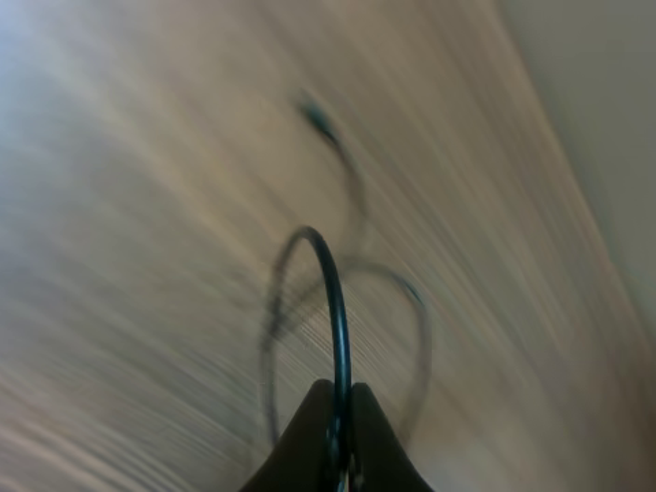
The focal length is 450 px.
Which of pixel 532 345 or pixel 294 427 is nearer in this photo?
pixel 294 427

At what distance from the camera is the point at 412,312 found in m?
0.39

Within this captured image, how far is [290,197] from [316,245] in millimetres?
41

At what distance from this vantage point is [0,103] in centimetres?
22.8

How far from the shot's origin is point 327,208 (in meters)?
0.34

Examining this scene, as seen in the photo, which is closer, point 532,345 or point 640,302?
point 532,345

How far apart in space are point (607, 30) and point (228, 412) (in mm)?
482

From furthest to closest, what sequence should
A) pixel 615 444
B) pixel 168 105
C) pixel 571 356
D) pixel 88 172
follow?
pixel 615 444, pixel 571 356, pixel 168 105, pixel 88 172

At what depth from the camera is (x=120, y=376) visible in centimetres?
25.9

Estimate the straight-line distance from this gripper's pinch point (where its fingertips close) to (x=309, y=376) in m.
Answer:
0.24

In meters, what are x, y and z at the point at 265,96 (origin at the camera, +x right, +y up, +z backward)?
(-0.043, 0.104, -0.311)

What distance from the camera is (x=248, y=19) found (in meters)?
0.30

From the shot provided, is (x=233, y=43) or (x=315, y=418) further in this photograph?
(x=233, y=43)

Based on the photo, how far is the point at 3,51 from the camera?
0.751 feet

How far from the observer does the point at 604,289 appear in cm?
59.8

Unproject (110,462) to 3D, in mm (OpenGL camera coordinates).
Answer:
(-124, -124, -255)

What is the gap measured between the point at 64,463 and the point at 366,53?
347mm

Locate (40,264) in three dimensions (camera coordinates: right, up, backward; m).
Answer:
(-0.151, -0.010, -0.237)

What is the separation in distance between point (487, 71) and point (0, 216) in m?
0.43

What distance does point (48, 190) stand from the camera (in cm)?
23.9

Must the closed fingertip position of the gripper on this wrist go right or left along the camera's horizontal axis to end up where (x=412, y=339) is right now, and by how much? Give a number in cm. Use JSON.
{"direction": "right", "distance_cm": 7.2}

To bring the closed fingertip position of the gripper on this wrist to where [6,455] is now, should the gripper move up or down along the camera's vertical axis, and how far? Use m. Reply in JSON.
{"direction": "down", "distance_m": 0.073}

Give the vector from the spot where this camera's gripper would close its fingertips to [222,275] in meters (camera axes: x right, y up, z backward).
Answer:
(-0.072, 0.015, -0.198)

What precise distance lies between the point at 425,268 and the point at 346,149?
5.16 inches

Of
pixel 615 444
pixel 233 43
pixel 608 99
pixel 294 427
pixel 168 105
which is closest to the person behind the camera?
pixel 294 427

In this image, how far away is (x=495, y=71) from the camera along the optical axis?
0.46 metres

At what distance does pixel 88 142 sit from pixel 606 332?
0.66 meters
